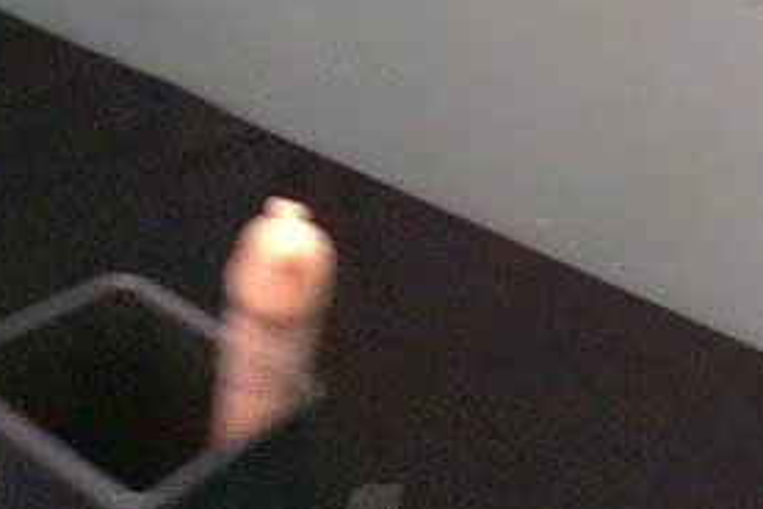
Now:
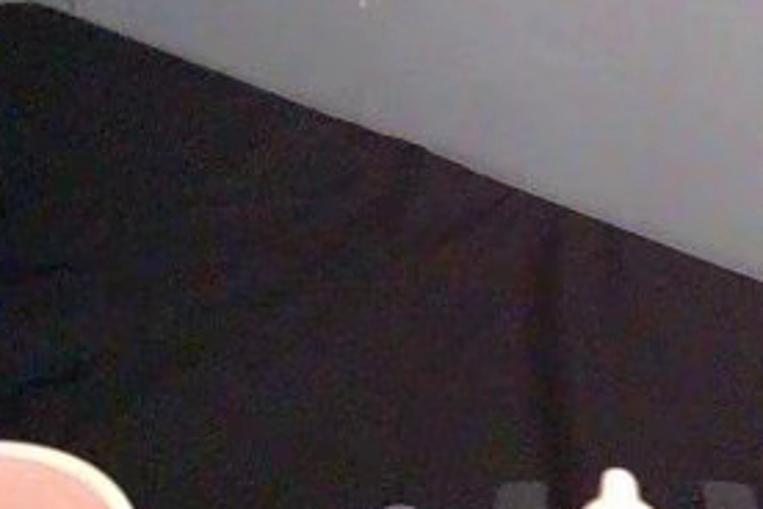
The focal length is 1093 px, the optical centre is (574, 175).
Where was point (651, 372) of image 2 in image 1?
[377, 290]
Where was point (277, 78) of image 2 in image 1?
[35, 13]
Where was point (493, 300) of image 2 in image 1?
[238, 224]
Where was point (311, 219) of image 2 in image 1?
[63, 143]
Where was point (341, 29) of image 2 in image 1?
out of view
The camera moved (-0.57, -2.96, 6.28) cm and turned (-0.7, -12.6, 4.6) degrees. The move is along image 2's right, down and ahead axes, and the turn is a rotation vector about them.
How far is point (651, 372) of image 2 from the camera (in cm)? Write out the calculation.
Match in image 1: (377, 290)
Lens distortion: small
With the camera's turn undone = (377, 290) rotated by (0.7, 12.6, -4.6) degrees = (628, 281)
Disparity in y = 281 − 372 = -91 px
Pixels from centre = 281 − 175 = 106 px
Depth = (focal length × move down − pixels from centre × move ahead) ÷ disparity = (1093 × (-2.96) − 106 × 6.28) ÷ (-91) = (-3235.28 − 665.68) ÷ (-91) = -3900.96 ÷ (-91) = 42.9 cm
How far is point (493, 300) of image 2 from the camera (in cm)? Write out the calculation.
Match in image 1: (238, 224)
Lens distortion: small
With the camera's turn undone = (238, 224) rotated by (0.7, 12.6, -4.6) degrees = (492, 225)
Disparity in y = 225 − 300 = -75 px
Pixels from centre = 225 − 175 = 50 px
Depth = (focal length × move down − pixels from centre × move ahead) ÷ disparity = (1093 × (-2.96) − 50 × 6.28) ÷ (-75) = (-3235.28 − 314) ÷ (-75) = -3549.28 ÷ (-75) = 47.3 cm
